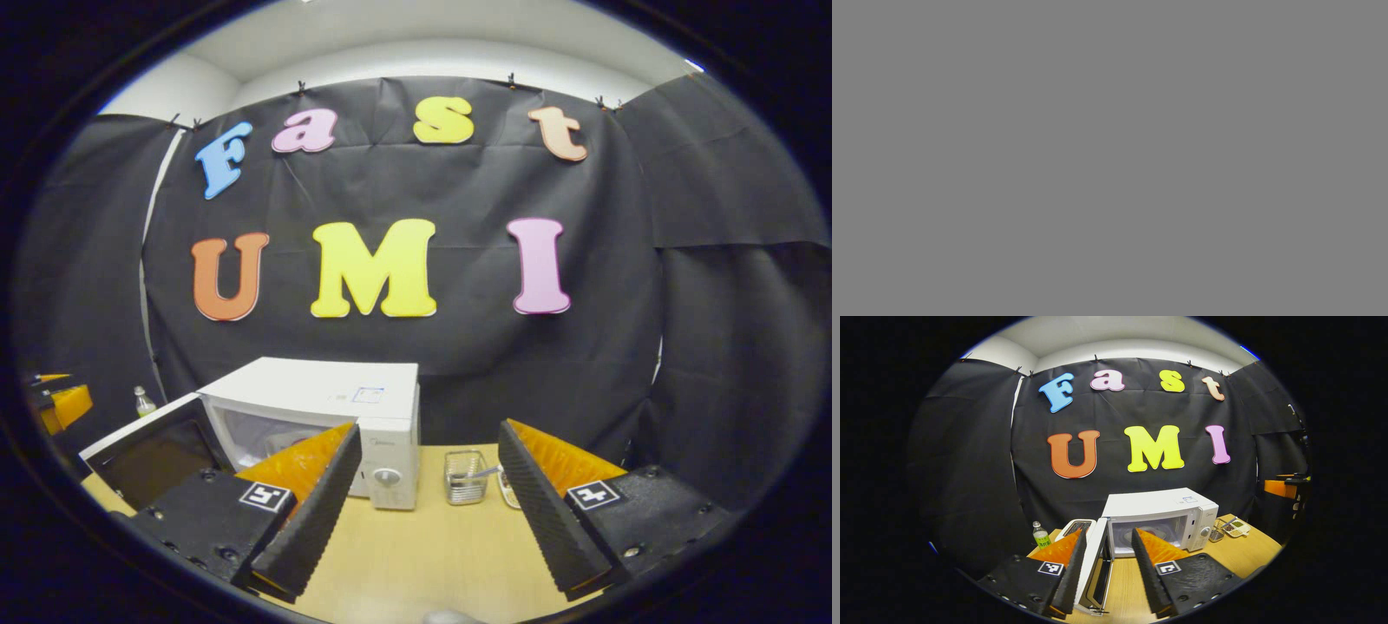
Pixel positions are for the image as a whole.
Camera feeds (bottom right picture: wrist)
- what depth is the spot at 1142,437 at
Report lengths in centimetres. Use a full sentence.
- Seen from the camera, the spot at 1142,437 lies at a depth of 73.4 centimetres.
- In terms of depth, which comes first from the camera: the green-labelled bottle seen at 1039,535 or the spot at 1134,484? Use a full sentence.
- Of the green-labelled bottle seen at 1039,535 and the spot at 1134,484, the lower depth value goes to the green-labelled bottle seen at 1039,535.
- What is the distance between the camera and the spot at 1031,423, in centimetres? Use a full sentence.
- The z-distance from the camera to the spot at 1031,423 is 67.2 centimetres.
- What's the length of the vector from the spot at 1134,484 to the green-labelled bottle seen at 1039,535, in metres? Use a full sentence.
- The real-world distance between the spot at 1134,484 and the green-labelled bottle seen at 1039,535 is approximately 0.557 metres.
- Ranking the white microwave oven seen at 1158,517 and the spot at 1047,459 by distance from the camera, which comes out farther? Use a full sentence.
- Measured from the camera, the farther of the white microwave oven seen at 1158,517 and the spot at 1047,459 is the spot at 1047,459.
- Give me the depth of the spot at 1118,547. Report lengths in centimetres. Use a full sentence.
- Seen from the camera, the spot at 1118,547 lies at a depth of 47.0 centimetres.
